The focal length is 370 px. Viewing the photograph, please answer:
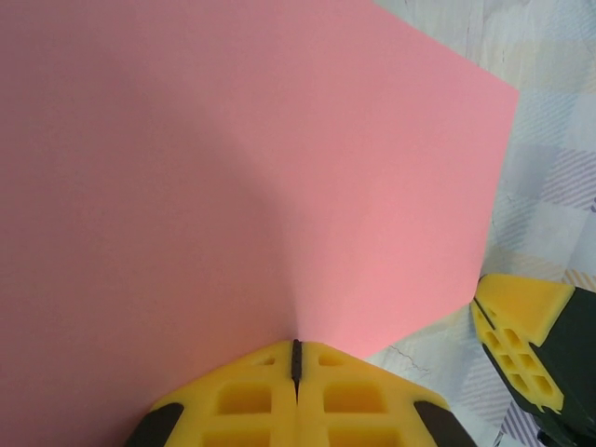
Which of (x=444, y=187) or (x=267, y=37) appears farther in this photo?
(x=444, y=187)

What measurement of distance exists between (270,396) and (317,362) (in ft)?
0.047

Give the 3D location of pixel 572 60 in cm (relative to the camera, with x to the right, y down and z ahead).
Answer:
(14.2, -8.3, 18.4)

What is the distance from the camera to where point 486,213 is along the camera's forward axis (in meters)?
0.163

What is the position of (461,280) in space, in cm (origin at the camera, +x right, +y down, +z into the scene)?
(7.7, 2.6, 16.6)

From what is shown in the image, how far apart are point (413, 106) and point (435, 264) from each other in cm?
6.5

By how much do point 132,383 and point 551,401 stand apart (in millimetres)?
194

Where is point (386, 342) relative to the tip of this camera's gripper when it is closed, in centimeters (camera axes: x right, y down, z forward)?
(3.2, 0.6, 3.5)

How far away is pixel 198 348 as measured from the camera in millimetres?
68

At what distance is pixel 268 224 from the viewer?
7.4 cm

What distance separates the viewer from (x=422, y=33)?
0.308 ft

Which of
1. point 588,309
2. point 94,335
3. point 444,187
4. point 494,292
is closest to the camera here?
point 94,335

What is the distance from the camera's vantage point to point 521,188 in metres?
0.189

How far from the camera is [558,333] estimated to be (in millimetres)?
160

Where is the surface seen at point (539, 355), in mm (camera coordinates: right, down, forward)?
(112, 59, 164)

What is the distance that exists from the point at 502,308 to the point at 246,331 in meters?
0.152

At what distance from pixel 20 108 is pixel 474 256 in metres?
0.176

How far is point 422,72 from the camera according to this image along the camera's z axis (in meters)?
0.097

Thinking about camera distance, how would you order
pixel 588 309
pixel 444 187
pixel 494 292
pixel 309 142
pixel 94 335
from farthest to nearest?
pixel 494 292 → pixel 588 309 → pixel 444 187 → pixel 309 142 → pixel 94 335

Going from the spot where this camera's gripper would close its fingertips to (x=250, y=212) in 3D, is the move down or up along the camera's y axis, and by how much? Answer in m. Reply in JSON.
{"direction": "up", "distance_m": 0.037}

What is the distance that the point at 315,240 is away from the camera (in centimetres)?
8.5

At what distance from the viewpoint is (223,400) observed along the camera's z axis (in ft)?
0.224

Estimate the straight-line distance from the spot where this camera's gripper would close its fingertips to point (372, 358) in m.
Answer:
0.043

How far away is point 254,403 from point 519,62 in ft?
0.494

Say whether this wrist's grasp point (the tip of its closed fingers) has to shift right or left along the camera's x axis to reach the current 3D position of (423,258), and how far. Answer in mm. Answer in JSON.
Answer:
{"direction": "right", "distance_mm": 45}

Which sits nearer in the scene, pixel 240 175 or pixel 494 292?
pixel 240 175
